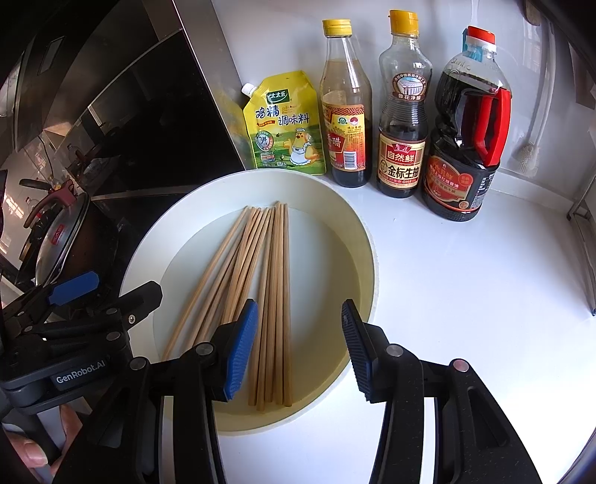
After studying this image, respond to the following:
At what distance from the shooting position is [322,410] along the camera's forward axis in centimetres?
18.6

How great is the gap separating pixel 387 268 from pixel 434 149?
0.525 ft

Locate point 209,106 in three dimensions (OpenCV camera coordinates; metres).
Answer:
(-0.126, -0.207, 0.254)

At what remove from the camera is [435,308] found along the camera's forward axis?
216 mm

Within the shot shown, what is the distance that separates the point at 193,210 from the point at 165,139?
172mm

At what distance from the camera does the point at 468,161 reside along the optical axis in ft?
0.628

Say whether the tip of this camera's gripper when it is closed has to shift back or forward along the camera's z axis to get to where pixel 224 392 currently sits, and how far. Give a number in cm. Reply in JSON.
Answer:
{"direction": "back", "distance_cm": 6.9}

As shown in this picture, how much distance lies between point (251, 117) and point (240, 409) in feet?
1.311

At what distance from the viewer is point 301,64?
0.244 m

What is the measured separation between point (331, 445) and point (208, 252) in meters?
0.272

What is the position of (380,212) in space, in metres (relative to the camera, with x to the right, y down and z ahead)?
(0.112, -0.057, 0.301)

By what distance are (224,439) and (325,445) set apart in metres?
0.109

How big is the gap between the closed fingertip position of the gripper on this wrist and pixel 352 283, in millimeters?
114

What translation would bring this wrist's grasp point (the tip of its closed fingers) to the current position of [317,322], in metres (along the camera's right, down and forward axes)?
(0.016, 0.030, 0.086)

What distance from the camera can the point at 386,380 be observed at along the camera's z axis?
6.5cm

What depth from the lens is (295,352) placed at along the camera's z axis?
0.202m

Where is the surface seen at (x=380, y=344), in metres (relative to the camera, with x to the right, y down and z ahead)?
(0.030, 0.034, 0.078)

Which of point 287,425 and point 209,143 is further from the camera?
point 209,143

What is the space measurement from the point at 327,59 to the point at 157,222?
0.972 ft

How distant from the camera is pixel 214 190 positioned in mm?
286

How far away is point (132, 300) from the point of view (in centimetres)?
10.5

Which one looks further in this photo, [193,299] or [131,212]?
[131,212]

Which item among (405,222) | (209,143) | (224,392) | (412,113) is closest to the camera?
(224,392)

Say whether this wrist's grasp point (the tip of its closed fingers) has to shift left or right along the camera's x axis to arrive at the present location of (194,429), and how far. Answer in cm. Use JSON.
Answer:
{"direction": "left", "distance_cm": 2.8}

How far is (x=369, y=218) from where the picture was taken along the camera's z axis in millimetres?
299

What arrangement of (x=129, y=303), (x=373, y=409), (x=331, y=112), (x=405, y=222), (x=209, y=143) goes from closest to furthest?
1. (x=129, y=303)
2. (x=373, y=409)
3. (x=331, y=112)
4. (x=405, y=222)
5. (x=209, y=143)

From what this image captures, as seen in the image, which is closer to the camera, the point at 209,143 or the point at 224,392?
the point at 224,392
